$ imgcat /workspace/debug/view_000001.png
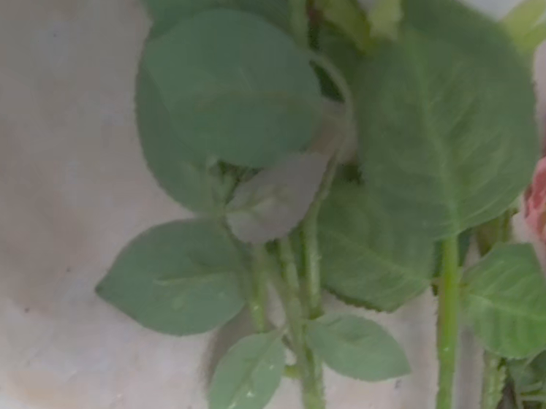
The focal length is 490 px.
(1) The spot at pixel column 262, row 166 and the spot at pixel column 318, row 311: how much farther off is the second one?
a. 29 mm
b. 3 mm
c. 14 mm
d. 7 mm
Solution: a
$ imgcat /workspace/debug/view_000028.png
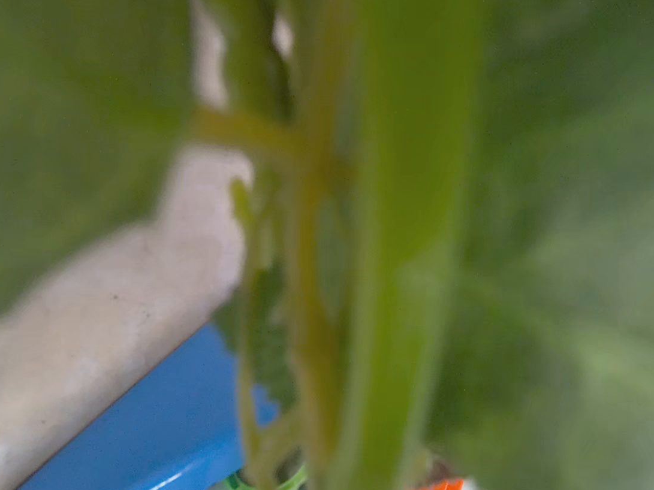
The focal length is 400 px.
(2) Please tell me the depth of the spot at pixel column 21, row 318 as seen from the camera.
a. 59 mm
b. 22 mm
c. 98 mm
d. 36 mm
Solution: c
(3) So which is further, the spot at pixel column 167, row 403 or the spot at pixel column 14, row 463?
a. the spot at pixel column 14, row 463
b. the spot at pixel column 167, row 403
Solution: b
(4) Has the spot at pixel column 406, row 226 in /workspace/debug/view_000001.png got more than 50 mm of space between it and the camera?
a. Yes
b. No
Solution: a
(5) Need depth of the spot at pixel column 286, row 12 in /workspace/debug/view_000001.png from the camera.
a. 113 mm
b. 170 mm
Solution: a
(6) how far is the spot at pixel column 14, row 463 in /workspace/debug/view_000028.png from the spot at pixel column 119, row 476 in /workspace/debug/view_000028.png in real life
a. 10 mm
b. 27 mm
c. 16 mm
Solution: b
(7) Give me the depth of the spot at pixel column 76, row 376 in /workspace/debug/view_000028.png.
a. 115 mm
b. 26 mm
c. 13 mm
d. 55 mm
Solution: a
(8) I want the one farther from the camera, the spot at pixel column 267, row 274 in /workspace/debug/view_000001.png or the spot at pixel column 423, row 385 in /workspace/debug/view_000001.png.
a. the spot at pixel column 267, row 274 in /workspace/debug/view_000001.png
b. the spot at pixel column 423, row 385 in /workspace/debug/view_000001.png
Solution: b
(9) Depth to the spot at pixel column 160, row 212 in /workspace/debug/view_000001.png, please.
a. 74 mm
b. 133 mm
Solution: b
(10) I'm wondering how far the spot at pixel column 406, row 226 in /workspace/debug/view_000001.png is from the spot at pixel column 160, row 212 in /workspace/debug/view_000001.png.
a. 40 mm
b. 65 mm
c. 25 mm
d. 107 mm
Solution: b
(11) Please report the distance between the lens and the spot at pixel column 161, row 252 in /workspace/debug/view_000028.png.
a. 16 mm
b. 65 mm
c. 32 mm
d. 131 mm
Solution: d
